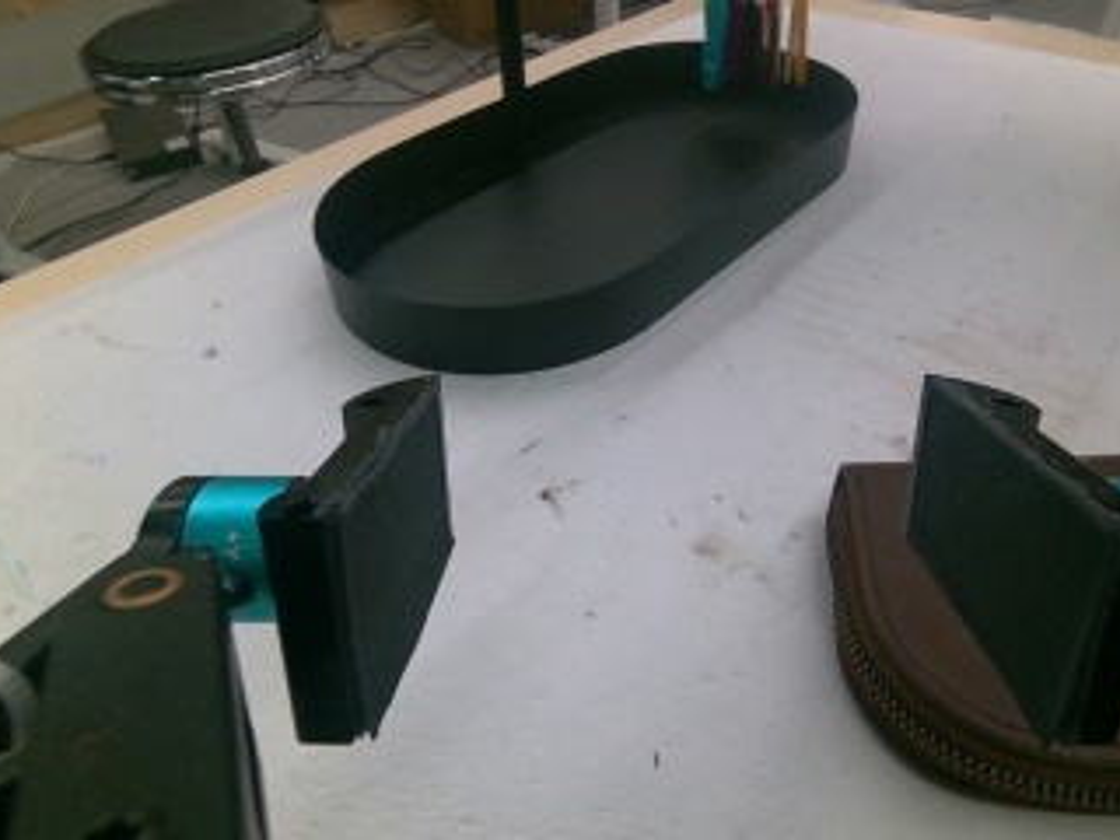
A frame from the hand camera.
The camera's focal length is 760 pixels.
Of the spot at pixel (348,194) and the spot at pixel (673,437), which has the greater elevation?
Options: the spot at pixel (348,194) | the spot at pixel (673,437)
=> the spot at pixel (348,194)
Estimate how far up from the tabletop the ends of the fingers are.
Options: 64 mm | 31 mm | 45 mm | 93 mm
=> 93 mm
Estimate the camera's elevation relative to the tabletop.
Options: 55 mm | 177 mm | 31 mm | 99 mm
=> 177 mm
